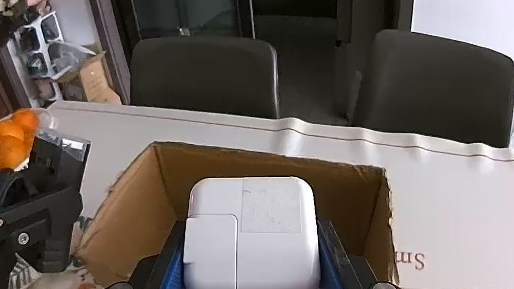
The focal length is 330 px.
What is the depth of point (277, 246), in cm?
9.7
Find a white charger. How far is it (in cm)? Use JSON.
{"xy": [255, 241], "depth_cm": 9.8}
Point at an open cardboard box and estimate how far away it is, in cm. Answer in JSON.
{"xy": [373, 205], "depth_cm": 28.5}
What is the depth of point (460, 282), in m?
0.310
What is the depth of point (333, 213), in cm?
30.8
